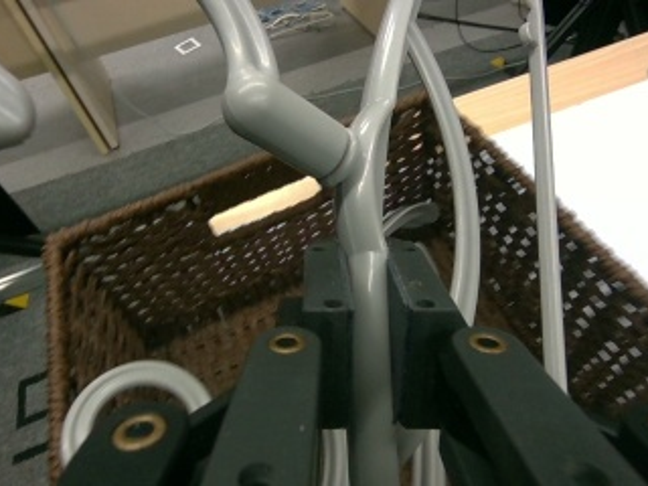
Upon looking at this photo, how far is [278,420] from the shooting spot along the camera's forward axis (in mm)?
55

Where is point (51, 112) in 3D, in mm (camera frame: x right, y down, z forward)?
(-1122, -538, 1797)

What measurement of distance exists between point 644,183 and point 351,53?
1628 mm

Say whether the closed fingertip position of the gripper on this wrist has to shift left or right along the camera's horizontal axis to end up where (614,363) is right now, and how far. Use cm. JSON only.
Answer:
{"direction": "right", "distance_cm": 13.8}

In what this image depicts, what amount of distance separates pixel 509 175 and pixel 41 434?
113.7 cm

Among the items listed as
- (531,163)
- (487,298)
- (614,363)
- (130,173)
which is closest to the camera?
(614,363)

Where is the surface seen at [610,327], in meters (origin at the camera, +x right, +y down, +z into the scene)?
(0.141, 0.041, 0.214)

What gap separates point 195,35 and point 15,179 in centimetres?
103.5

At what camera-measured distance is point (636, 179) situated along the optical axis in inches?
15.14

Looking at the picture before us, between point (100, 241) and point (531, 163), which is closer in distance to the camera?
point (100, 241)

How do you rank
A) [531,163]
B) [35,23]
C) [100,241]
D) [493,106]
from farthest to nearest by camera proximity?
[35,23] > [493,106] > [531,163] > [100,241]

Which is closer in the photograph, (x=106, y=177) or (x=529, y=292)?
(x=529, y=292)

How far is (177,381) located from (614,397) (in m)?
0.23

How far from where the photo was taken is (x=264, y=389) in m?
0.06

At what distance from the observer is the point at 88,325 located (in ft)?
0.80

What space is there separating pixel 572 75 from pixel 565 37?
114.0cm

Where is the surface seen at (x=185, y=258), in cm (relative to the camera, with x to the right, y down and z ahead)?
(-9.4, 1.0, 29.7)

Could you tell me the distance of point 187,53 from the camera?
1.97 metres

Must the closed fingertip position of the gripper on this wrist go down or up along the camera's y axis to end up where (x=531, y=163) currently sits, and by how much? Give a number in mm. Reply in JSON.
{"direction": "up", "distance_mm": 83}

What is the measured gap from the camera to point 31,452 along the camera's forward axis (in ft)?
3.12

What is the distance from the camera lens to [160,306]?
31.9 cm

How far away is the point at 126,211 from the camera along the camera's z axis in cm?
25.7

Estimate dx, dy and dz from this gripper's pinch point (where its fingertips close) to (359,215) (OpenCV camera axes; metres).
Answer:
(-0.002, -0.014, -0.018)

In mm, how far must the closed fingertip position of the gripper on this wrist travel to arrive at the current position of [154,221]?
193

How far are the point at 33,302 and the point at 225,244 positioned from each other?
1177 mm

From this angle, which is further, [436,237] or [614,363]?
[436,237]

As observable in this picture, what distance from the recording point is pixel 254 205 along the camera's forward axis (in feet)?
1.33
